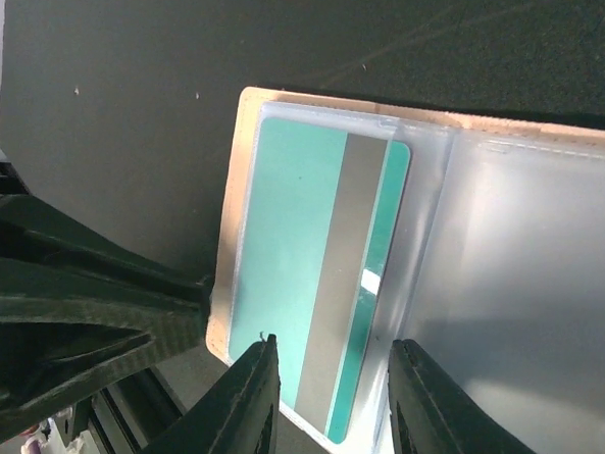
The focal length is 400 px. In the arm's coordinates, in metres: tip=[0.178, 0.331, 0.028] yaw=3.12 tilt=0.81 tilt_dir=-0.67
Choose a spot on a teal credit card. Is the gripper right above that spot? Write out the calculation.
Teal credit card: at (328, 185)
Going straight down, the gripper lands at: (368, 347)
Error right in the image ≈ -0.012 m
Error up in the image ≈ 0.044 m
Image right, in the arm's axes = (cos(yaw), sin(yaw)) = (cos(3.12), sin(3.12)) = (-1.000, 0.022)
Image up, in the arm's axes = (-sin(yaw), cos(yaw)) = (-0.022, -1.000)
Move = error right · image right + error up · image up = -0.012 · (-1.000, 0.022) + 0.044 · (-0.022, -1.000) = (0.011, -0.044) m
Target = tip + move = (0.178, 0.331) + (0.011, -0.044) = (0.189, 0.287) m
Distance to move = √(0.011² + (-0.044)²) = 0.045 m
Lined up (within 0.02 m)? 0.045 ≥ 0.02, so no
